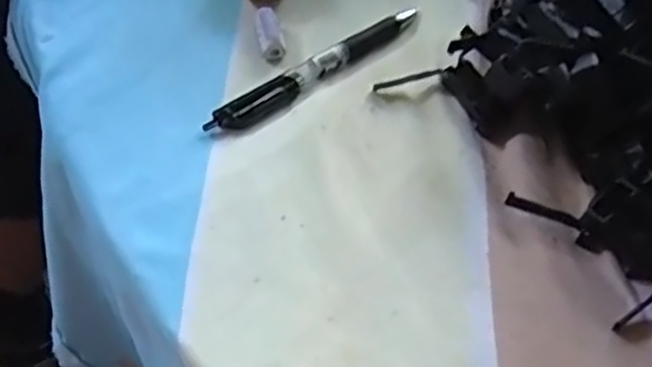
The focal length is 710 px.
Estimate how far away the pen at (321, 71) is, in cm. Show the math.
Edge pixels: (204, 131), (418, 15)
Actual size across the line of sight ≈ 13.2 cm
Apparent size = sqrt((418 - 204)^2 + (131 - 15)^2) = 243 px
Distance from the camera = focal length * actual size / apparent size = 710 * 13.2 / 243 = 38.6 cm
